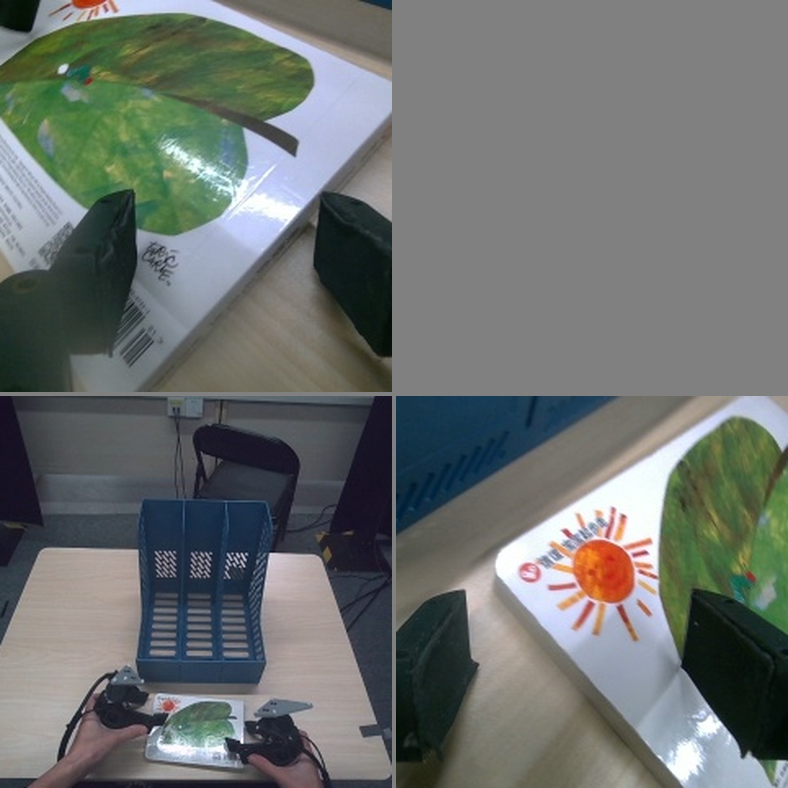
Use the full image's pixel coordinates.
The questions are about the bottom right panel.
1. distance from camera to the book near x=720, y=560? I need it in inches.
5.2 inches
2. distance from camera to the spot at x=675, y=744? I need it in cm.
10.7 centimeters
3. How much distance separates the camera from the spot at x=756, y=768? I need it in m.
0.096 meters
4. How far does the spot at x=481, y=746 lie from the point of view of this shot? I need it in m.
0.094 meters
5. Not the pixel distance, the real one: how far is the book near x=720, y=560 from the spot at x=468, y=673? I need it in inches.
3.7 inches
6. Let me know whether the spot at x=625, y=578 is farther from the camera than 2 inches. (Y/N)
Y
